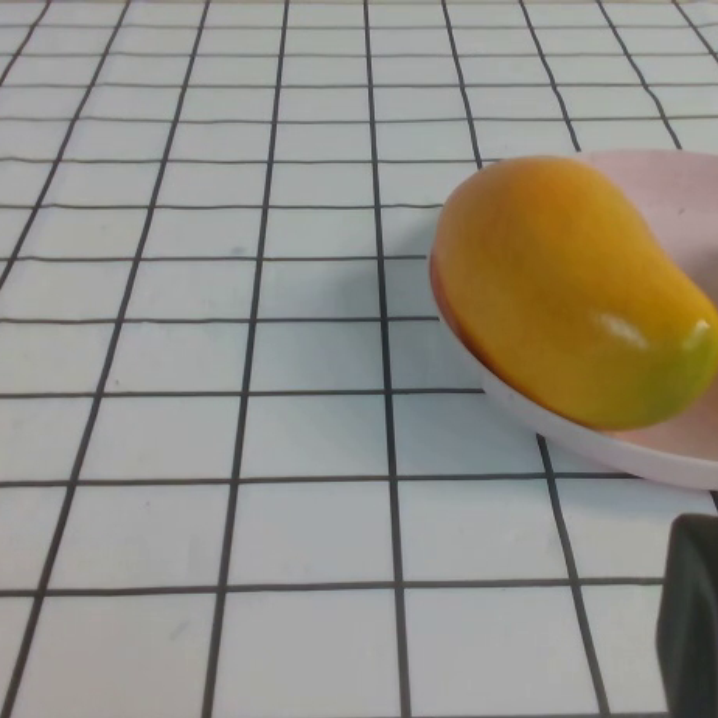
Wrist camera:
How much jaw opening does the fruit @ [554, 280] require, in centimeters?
Around 6.2 cm.
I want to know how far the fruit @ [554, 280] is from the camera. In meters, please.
Around 0.269 m.
